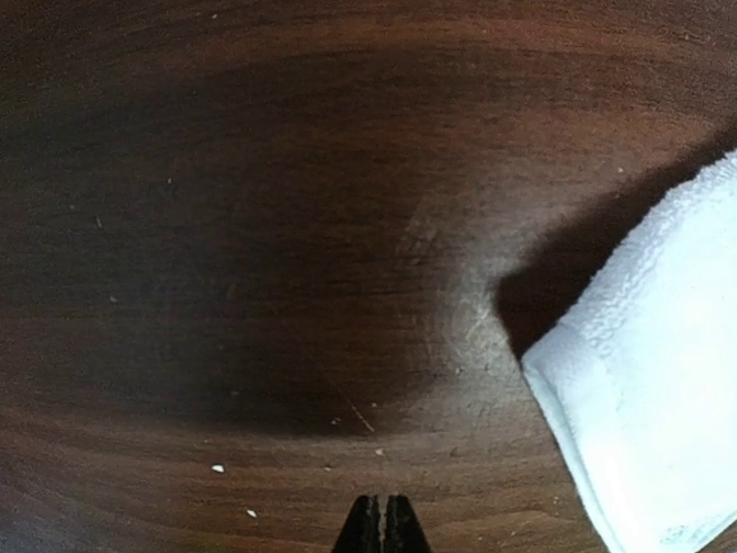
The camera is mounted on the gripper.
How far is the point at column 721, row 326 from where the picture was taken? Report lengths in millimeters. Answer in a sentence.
The estimated depth of the point at column 721, row 326 from the camera is 94 millimeters.
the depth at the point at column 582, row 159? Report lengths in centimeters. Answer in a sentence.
Seen from the camera, the point at column 582, row 159 lies at a depth of 8.7 centimeters.
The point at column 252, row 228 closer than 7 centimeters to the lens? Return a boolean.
False
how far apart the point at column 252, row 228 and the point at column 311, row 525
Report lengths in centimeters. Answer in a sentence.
The direct distance between the point at column 252, row 228 and the point at column 311, row 525 works out to 10.0 centimeters.
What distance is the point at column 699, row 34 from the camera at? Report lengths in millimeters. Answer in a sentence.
Measured from the camera, the point at column 699, row 34 is 74 millimeters away.
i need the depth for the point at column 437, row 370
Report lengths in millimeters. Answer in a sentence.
The point at column 437, row 370 has a depth from the camera of 105 millimeters.
